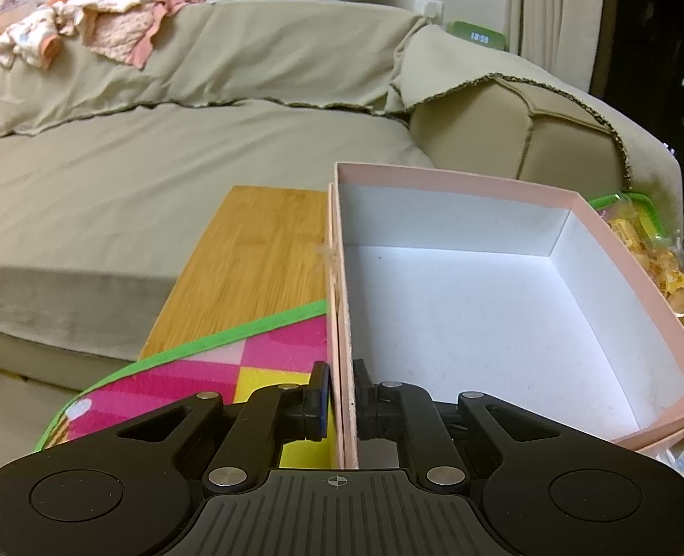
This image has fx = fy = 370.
Between the bright play mat at [216, 379] and the surface at [410, 258], the lens is nearest to the bright play mat at [216, 379].
The scene depth at the surface at [188, 287] is 0.239 meters.
As the crow flies, the bright play mat at [216, 379] to the surface at [113, 199] is 0.412 meters.
The range from the camera to the surface at [214, 67] is 0.756 meters.
From where the picture was taken, the surface at [113, 199] is about 0.449 meters away.
Out of the surface at [498, 162] and the surface at [394, 133], the one further from the camera is the surface at [394, 133].
The depth of the surface at [67, 64] is 0.681 meters.
